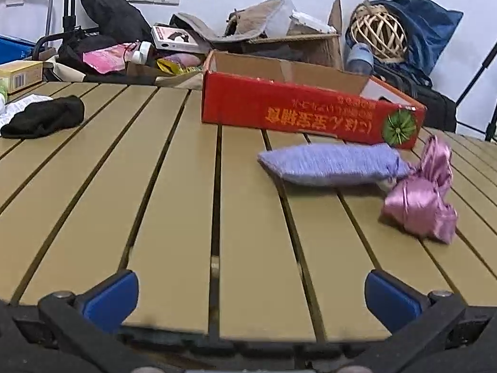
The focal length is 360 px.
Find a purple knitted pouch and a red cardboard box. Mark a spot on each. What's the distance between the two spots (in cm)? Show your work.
Purple knitted pouch: at (334, 164), depth ≈ 32.6 cm
Red cardboard box: at (303, 109), depth ≈ 47.9 cm
Gap in the image plane ≈ 8.5 cm
Depth gap = 47.9 - 32.6 = 15.3 cm
Straight-line distance = √(gap in the image plane² + depth gap²) = √(8.5² + 15.3²) = 17.5 cm
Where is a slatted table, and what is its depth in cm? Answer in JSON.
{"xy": [169, 200], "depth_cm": 29.8}
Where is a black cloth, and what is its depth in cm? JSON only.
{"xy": [45, 116], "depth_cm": 38.1}
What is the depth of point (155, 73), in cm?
70.9
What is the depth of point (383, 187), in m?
0.383
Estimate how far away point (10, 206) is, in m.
0.246
